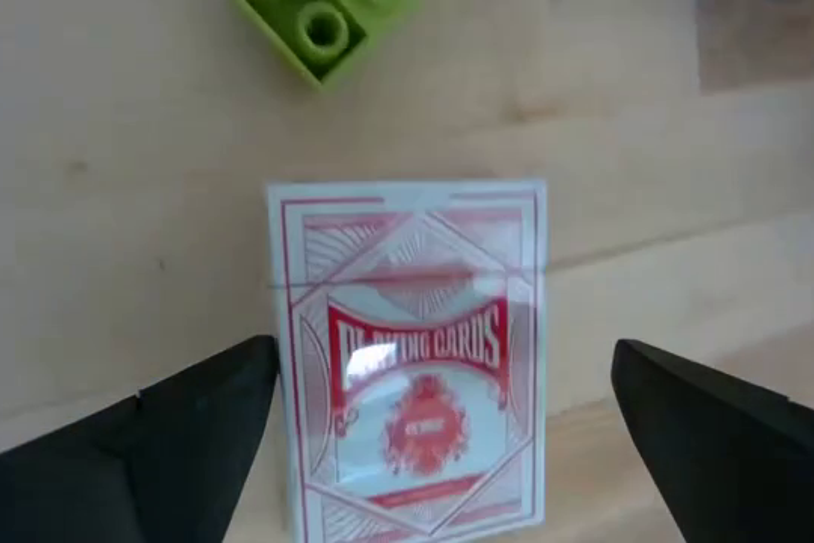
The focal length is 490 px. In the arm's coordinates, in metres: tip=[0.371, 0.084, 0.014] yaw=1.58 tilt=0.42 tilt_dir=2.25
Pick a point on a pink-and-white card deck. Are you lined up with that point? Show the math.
Pink-and-white card deck: pixel (409, 258)
Spot straight below the gripper: (448, 358)
Gap right in the picture ≈ -0.011 m
Gap up in the picture ≈ 0.022 m
Picture right, in the arm's axes = (cos(yaw), sin(yaw)) = (cos(1.58), sin(1.58)) = (-0.009, 1.000)
Picture up, in the arm's axes = (-sin(yaw), cos(yaw)) = (-1.000, -0.009)
Move = gap right × picture right + gap up × picture up = -0.011 × (-0.009, 1.000) + 0.022 × (-1.000, -0.009) = (-0.022, -0.011) m
New position = tip + move = (0.371, 0.084) + (-0.022, -0.011) = (0.349, 0.073) m
Distance to move = √((-0.022)² + (-0.011)²) = 0.025 m
Lined up (within 0.02 m)? 0.025 ≥ 0.02, so no
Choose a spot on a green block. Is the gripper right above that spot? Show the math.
Green block: pixel (321, 30)
Spot straight below the gripper: (448, 358)
Gap right in the picture ≈ -0.026 m
Gap up in the picture ≈ 0.068 m
Picture right, in the arm's axes = (cos(yaw), sin(yaw)) = (cos(1.58), sin(1.58)) = (-0.009, 1.000)
Picture up, in the arm's axes = (-sin(yaw), cos(yaw)) = (-1.000, -0.009)
Move = gap right × picture right + gap up × picture up = -0.026 × (-0.009, 1.000) + 0.068 × (-1.000, -0.009) = (-0.068, -0.027) m
New position = tip + move = (0.371, 0.084) + (-0.068, -0.027) = (0.303, 0.057) m
Distance to move = √((-0.068)² + (-0.027)²) = 0.073 m
Lined up (within 0.02 m)? 0.073 ≥ 0.02, so no
